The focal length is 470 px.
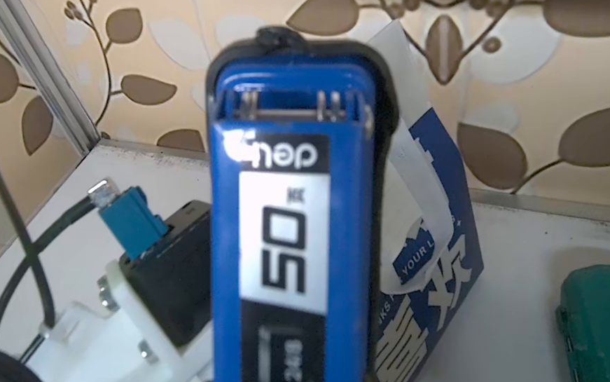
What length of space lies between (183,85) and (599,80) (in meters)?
0.49

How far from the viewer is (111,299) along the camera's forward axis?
0.471 ft

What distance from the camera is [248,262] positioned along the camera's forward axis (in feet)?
0.22

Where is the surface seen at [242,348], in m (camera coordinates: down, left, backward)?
(0.020, 0.009, -0.068)

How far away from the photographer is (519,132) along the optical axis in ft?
1.70

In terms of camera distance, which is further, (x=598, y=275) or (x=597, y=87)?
(x=597, y=87)

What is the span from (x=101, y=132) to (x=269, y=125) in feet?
2.67

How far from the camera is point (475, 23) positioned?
447mm

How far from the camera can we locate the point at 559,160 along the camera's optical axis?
0.53 meters

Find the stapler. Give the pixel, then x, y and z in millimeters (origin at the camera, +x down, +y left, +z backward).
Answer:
[287, 275], at (10, 3, -66)

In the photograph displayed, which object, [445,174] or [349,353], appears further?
[445,174]

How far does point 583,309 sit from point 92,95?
27.28 inches

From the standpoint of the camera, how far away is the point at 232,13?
0.53 metres

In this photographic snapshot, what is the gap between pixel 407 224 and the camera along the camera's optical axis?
15.02 inches

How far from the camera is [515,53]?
1.499 ft

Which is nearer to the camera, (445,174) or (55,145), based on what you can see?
(445,174)

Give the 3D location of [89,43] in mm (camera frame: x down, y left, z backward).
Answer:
(-202, 313, -647)

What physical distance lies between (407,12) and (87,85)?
516mm
